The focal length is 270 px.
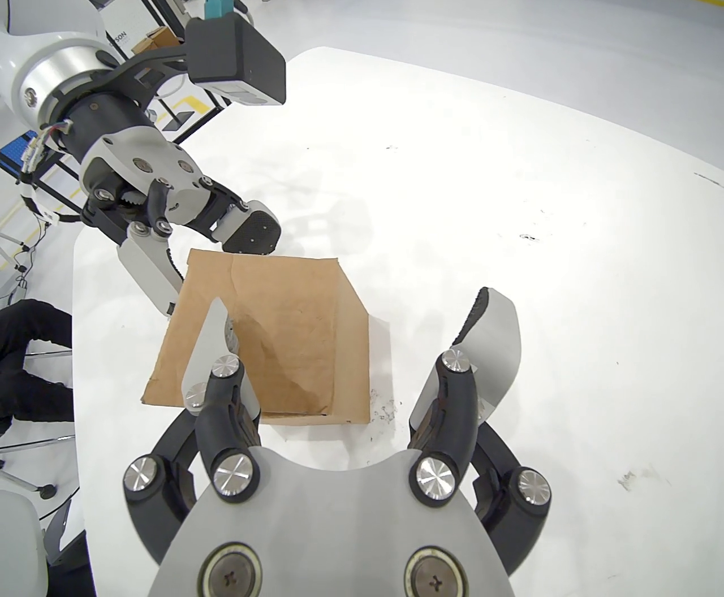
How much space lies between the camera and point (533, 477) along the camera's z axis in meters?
0.07

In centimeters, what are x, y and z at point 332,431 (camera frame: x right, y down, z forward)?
(-1.0, 9.5, 18.7)

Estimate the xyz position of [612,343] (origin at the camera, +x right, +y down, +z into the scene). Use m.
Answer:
(0.160, 0.031, 0.154)

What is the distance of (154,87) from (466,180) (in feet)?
0.83

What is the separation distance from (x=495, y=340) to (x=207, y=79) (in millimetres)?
185

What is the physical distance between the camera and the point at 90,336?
13.03 inches

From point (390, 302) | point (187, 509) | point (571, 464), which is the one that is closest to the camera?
point (187, 509)

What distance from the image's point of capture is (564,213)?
20.0 centimetres

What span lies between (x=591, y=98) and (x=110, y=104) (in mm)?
1516

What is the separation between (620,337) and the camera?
0.505ft

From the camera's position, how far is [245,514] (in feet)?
0.17

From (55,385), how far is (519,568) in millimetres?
1113

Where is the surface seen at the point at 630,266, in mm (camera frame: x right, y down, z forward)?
(189, -17, 168)

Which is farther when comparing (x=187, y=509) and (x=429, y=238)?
(x=429, y=238)

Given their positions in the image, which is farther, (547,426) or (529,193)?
(529,193)

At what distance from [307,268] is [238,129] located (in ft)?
1.40

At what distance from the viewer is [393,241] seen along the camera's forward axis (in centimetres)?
24.3

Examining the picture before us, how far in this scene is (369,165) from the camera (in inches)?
11.76

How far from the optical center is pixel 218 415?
7.2 cm

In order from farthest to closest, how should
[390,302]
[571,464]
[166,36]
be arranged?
[166,36], [390,302], [571,464]

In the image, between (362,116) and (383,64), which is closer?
(362,116)

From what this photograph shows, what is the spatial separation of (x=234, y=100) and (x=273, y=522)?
21.9cm

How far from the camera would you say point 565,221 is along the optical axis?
19.7 centimetres
